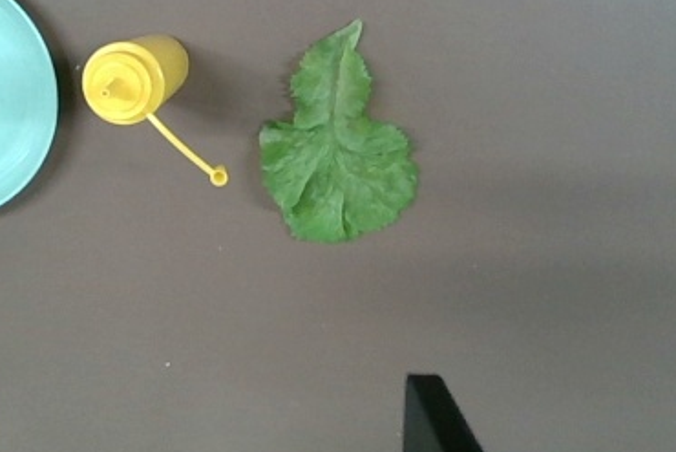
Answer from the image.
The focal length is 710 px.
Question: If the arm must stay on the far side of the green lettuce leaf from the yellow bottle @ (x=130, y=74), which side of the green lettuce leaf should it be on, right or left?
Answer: right

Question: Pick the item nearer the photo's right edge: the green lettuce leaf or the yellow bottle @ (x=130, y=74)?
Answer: the green lettuce leaf

